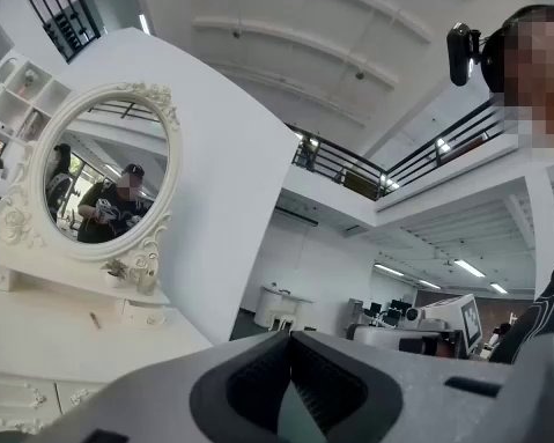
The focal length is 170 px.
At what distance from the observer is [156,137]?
636mm

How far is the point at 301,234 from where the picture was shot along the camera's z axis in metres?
3.877

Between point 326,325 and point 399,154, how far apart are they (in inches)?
185.26

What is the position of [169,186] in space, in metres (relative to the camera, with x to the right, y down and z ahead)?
(-0.439, -0.151, 0.662)

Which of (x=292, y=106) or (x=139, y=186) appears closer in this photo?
(x=139, y=186)

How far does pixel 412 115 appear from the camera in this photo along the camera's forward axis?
288.7cm

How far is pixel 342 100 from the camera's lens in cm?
390.3

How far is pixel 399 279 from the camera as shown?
4585mm

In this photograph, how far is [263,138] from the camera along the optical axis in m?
1.164

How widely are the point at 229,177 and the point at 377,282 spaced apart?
5102 mm

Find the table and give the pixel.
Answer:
(30, 325)

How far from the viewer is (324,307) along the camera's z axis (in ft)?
11.520

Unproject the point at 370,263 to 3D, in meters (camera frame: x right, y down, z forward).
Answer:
(2.404, 1.023, 4.022)

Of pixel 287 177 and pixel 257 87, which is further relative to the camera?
pixel 257 87

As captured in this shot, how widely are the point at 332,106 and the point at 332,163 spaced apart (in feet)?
6.526

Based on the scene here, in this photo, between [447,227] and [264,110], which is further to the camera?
[447,227]

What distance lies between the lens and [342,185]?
3.184m

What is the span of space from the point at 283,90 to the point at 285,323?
5636 millimetres
